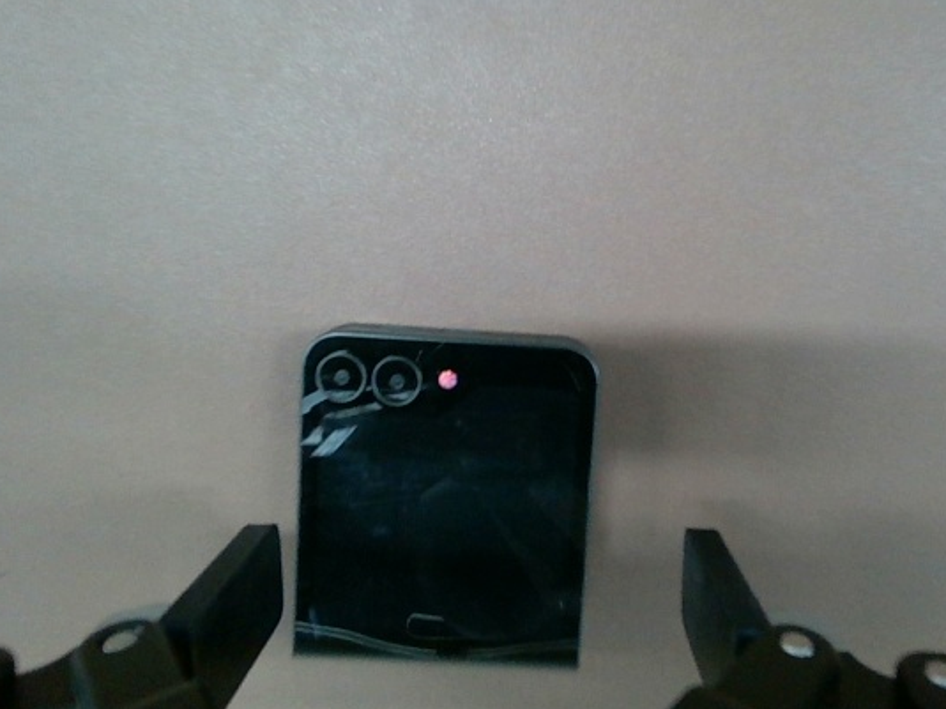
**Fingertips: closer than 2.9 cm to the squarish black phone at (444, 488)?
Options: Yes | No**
Yes

